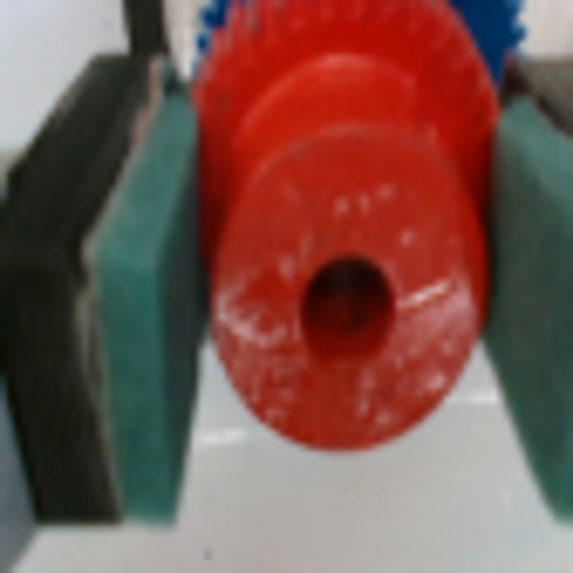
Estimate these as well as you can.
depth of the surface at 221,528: 403 millimeters.
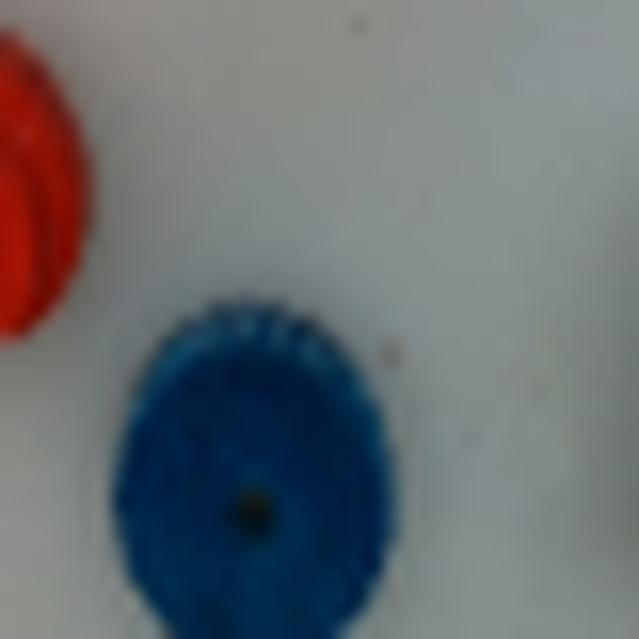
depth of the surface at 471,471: 322 millimeters.
